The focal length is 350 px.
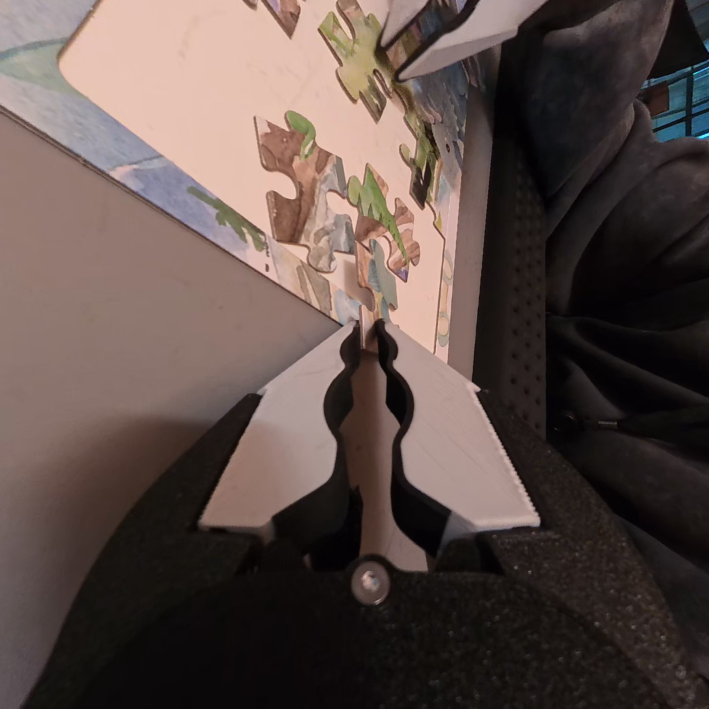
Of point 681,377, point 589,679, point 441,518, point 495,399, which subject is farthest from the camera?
point 681,377

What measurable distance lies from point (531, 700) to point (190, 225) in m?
0.13

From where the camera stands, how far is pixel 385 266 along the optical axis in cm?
18.5

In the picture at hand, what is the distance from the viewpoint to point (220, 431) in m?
0.09

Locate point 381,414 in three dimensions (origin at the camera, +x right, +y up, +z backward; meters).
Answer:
(0.014, -0.029, -0.168)

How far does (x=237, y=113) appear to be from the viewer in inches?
4.97

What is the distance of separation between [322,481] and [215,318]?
66 millimetres

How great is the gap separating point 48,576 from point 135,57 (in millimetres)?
132

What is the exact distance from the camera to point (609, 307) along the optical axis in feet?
1.30

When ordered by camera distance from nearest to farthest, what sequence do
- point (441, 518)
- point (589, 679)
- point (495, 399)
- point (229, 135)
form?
point (589, 679)
point (441, 518)
point (495, 399)
point (229, 135)

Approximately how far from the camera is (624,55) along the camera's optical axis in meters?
0.27

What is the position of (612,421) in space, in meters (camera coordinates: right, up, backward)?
(0.257, -0.067, -0.328)

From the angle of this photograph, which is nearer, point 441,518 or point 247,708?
point 247,708

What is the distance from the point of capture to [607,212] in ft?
1.21

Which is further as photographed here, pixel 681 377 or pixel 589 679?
pixel 681 377

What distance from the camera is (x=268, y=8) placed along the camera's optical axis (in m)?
0.14

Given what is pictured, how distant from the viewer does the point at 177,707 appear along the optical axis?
0.04 meters

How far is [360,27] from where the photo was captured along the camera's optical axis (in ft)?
0.62

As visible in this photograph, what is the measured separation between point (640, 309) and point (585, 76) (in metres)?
0.23

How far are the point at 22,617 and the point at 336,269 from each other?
0.14m

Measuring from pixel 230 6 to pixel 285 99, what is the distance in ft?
0.10

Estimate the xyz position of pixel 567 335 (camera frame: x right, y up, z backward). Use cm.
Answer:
(25.1, 2.2, -39.3)
